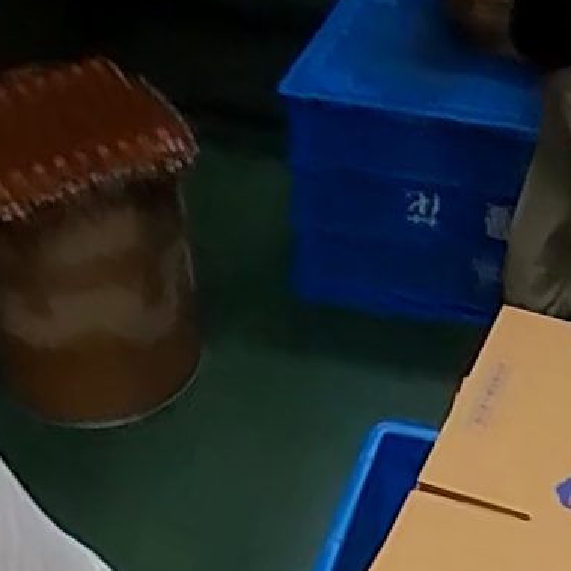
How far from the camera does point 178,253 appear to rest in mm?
1784

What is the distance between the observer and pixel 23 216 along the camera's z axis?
5.165 ft

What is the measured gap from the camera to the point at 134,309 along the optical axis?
1748mm

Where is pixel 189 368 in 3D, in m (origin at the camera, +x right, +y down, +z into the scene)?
(-0.169, 0.149, 1.790)

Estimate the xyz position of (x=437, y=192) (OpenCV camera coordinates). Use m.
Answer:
(0.297, -0.180, 1.936)

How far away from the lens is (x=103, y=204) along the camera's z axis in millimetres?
1749

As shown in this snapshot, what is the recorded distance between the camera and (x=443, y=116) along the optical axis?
5.941 feet

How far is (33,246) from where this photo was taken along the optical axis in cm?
169.4

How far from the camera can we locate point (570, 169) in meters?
1.519

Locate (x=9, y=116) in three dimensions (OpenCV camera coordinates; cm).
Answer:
(-44.9, -27.3, 174.1)

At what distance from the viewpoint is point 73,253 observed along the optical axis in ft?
5.610

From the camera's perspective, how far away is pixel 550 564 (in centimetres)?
40.6
